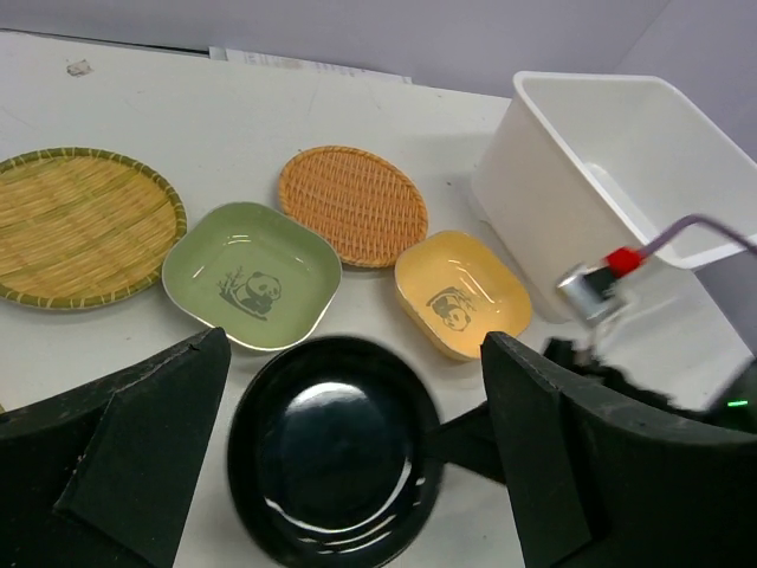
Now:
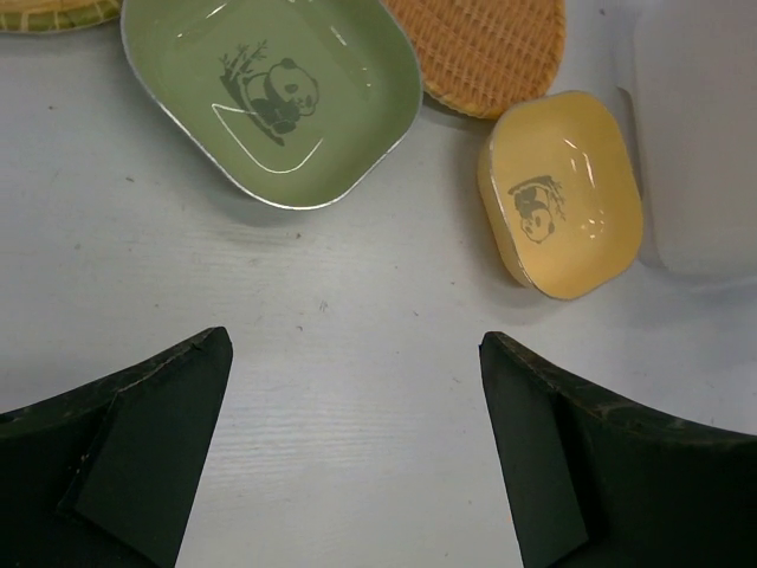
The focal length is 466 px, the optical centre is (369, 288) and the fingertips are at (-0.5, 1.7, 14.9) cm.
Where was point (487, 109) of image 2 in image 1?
[389, 259]
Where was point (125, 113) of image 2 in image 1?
[170, 327]
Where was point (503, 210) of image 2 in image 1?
[419, 314]
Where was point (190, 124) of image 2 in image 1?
[207, 320]
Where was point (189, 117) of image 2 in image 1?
[206, 319]
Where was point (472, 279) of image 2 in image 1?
[424, 369]
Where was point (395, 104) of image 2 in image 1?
[327, 275]
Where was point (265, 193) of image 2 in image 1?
[259, 345]
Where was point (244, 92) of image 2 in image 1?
[235, 298]
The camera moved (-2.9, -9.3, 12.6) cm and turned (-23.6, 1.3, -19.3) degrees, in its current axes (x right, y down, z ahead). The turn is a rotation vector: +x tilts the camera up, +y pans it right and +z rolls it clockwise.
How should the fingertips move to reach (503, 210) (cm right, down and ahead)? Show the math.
Match in image 1: (419, 314)
Lens distortion: small
With the camera's turn undone = (419, 314) rotated by (23.6, -1.3, 19.3) degrees = (433, 133)
Disparity in y = 133 − 210 = -77 px
Pixels from centre = 133 − 288 = -155 px
Depth = (focal length × move down − pixels from centre × move ahead) / disparity = (466 × (-9.3) − (-155) × 12.6) / (-77) = (-4333.8 − (-1953)) / (-77) = -2380.8 / (-77) = 30.9 cm
Right of the camera = (x − centre x) × depth / focal length = (503 − 369) × 30.9 / 466 = 8.9 cm
Down from the camera = (y − centre y) × depth / focal length = (210 − 288) × 30.9 / 466 = -5.2 cm
Offset = (right, down, depth) − fingertips = (8.9, -5.2, 30.9) − (-0.5, 1.7, 14.9) = (9.4, -6.9, 16.0) cm
Between the fingers? no
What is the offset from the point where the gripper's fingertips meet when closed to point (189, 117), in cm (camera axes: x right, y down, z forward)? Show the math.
Match in image 1: (206, 319)
Lens distortion: small
With the camera's turn undone = (206, 319) rotated by (23.6, -1.3, 19.3) degrees = (213, 58)
Disparity in y = 58 − 117 = -59 px
Pixels from centre = 58 − 288 = -230 px
Depth = (focal length × move down − pixels from centre × move ahead) / disparity = (466 × (-9.3) − (-230) × 12.6) / (-59) = (-4333.8 − (-2898)) / (-59) = -1435.8 / (-59) = 24.3 cm
Right of the camera = (x − centre x) × depth / focal length = (189 − 369) × 24.3 / 466 = -9.4 cm
Down from the camera = (y − centre y) × depth / focal length = (117 − 288) × 24.3 / 466 = -8.9 cm
Offset = (right, down, depth) − fingertips = (-9.4, -8.9, 24.3) − (-0.5, 1.7, 14.9) = (-8.9, -10.6, 9.4) cm
Between the fingers? no
